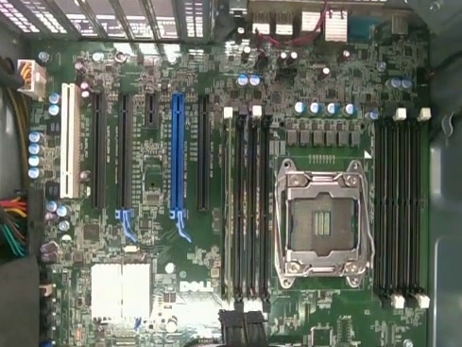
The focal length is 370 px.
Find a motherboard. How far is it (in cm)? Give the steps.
Position in the image: (236, 175)
Endpoints: (45, 212), (427, 197)
Span in the image = sqrt((427 - 45)^2 + (212 - 197)^2) = 382 px
Physical span ≈ 30.6 cm
Depth = focal length * physical span / span in the image = 370 * 30.6 / 382 = 29.6 cm
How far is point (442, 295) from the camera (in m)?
0.293
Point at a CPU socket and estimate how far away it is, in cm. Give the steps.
Position in the image: (324, 239)
Endpoints: (323, 172), (324, 276)
Span in the image = sqrt((324 - 323)^2 + (276 - 172)^2) = 104 px
Physical span ≈ 8.3 cm
Depth = focal length * physical span / span in the image = 370 * 8.3 / 104 = 29.5 cm
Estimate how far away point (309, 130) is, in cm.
29.9
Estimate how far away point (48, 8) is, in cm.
24.1
